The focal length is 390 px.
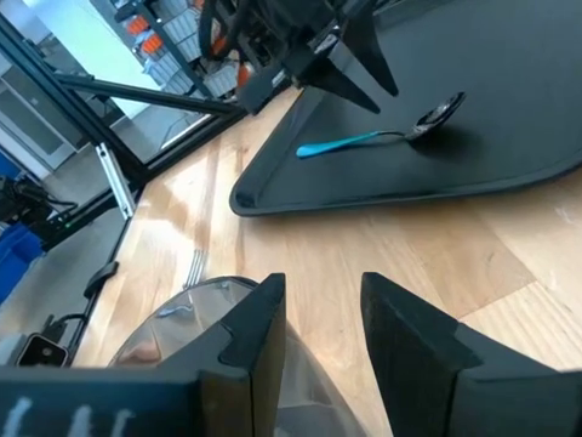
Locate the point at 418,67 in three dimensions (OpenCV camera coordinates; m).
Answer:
(0.148, -0.175, 0.458)

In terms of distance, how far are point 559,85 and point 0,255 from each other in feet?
12.01

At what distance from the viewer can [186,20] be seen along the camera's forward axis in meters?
2.35

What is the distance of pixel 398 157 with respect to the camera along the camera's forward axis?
0.36 metres

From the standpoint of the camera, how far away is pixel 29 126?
11.976 feet

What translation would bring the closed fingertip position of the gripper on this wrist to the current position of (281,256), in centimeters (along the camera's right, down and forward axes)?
(-1.6, 1.5, 23.9)

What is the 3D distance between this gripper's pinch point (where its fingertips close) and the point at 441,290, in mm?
152

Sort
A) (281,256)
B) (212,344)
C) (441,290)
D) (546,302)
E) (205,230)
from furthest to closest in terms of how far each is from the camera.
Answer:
(205,230)
(281,256)
(441,290)
(546,302)
(212,344)

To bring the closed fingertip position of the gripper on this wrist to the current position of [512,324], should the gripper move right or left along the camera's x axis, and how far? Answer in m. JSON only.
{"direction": "right", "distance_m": 0.103}

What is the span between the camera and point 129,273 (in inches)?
19.73

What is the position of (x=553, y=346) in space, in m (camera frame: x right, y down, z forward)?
(0.121, 0.059, 0.182)

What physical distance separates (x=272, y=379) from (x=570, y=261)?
0.648ft

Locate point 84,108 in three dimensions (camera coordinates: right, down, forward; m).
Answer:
(-0.354, -0.188, 0.664)

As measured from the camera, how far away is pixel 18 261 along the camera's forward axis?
3055 mm

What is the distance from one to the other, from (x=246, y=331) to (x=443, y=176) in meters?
0.27

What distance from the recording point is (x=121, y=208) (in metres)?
0.67

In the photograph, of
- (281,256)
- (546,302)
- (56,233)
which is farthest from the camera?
(56,233)

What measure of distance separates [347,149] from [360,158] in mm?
30

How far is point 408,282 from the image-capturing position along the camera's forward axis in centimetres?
25.3

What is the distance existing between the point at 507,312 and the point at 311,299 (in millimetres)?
130

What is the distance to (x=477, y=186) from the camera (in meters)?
0.26

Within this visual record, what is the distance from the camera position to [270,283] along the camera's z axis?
97 millimetres

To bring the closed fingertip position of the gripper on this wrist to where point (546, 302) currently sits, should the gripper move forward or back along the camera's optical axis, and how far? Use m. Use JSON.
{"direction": "forward", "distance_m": 0.089}

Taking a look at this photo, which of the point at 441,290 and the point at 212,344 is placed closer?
the point at 212,344

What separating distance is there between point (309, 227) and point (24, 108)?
4236 millimetres

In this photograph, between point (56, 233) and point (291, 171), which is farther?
point (56, 233)

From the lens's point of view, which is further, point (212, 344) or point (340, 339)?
point (340, 339)
